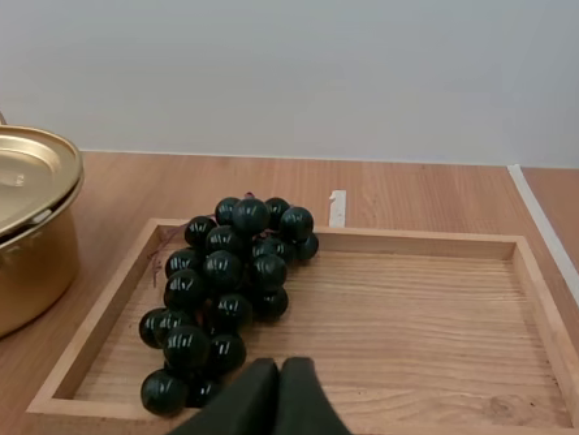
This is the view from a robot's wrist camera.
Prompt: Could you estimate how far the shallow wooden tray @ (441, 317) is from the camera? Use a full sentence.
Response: The distance between the lens and the shallow wooden tray @ (441, 317) is 29.2 centimeters.

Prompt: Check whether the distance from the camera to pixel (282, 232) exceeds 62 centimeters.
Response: No

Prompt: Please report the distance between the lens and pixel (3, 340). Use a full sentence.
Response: Pixel (3, 340) is at a depth of 30.5 centimeters.

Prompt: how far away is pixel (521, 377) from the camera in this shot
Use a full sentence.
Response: From the viewpoint of this photo, pixel (521, 377) is 25.1 centimeters away.

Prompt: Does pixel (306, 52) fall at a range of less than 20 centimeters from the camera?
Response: No

